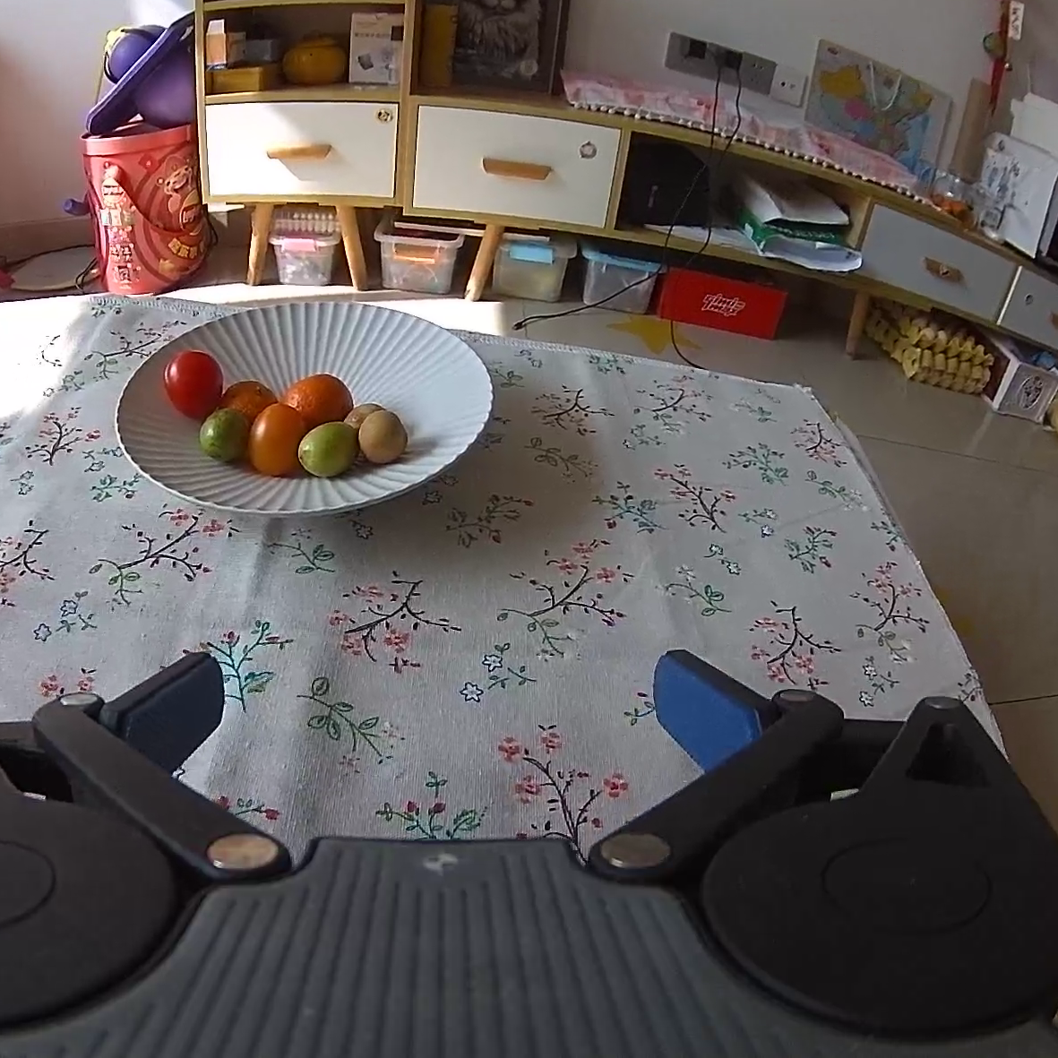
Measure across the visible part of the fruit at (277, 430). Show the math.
True span ~ 3.9 cm
Edge pixels: (268, 476), (284, 402)
Span in pixels = sqrt((284 - 268)**2 + (476 - 402)**2) = 76 px
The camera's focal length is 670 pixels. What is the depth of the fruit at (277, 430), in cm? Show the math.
Distance from the camera = focal length * true span / span in pixels = 670 * 3.9 / 76 = 34.4 cm
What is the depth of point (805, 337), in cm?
131.1
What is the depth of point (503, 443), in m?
0.405
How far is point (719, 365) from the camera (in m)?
1.179
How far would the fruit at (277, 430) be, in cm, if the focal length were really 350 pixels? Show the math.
Distance from the camera = focal length * true span / span in pixels = 350 * 3.9 / 76 = 18.0 cm
